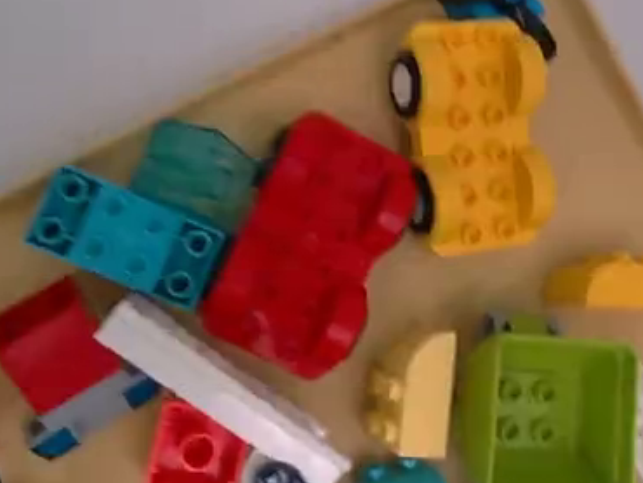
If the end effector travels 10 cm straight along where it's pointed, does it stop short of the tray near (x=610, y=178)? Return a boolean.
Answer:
true
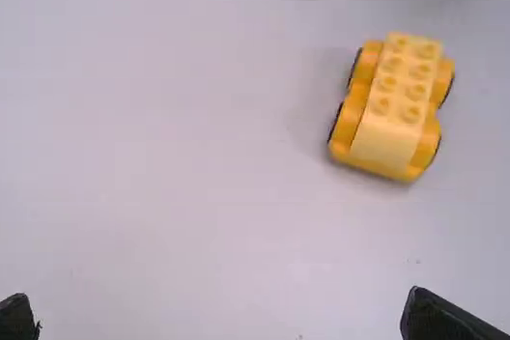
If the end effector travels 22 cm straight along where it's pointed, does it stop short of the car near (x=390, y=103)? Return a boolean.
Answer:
false
